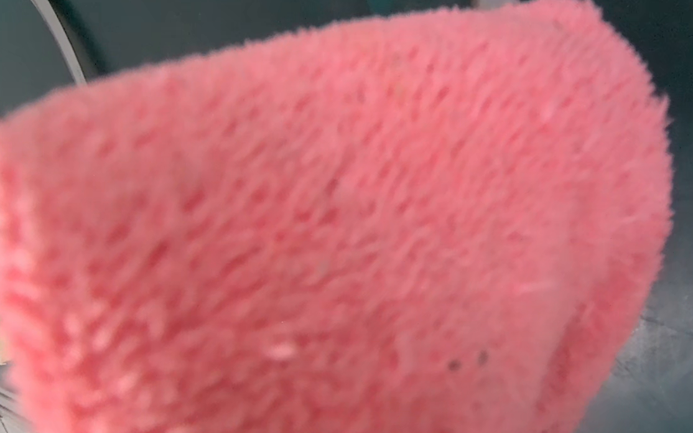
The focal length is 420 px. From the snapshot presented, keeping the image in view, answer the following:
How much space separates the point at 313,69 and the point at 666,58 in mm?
128

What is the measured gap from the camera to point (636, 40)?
13.1 cm

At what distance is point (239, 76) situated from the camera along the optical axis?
58 mm

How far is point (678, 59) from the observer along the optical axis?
12.7cm

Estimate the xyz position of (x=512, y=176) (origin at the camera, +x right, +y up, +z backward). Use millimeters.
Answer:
(24, 5, -60)

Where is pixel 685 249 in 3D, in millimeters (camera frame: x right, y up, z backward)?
(117, -11, -137)

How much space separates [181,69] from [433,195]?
3.7 cm

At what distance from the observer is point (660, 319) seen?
146mm

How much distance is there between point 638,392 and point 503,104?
0.157 m

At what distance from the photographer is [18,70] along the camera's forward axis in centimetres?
33.6

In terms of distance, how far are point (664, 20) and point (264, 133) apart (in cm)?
13.6

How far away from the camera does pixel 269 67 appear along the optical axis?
0.058m

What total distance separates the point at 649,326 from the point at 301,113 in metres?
0.160

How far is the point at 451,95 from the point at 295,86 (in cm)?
2.1

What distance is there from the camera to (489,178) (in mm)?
59

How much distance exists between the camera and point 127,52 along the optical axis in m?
0.263

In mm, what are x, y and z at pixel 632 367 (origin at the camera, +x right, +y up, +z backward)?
(113, -56, -156)

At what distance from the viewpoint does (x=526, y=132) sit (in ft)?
0.201
